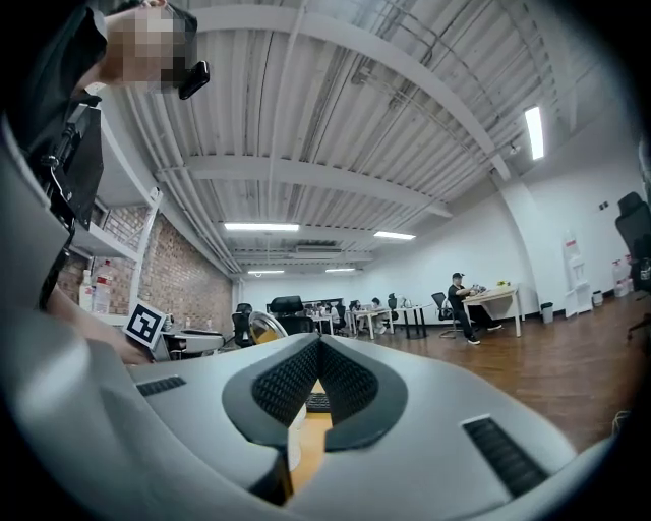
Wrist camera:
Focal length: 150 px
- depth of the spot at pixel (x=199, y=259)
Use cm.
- 280 centimeters
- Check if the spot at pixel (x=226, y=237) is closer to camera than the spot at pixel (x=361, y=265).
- yes
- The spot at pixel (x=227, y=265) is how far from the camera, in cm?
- 418 centimeters
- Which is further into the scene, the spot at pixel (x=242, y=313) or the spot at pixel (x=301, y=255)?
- the spot at pixel (x=301, y=255)
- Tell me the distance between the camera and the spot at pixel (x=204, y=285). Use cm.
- 299 centimeters
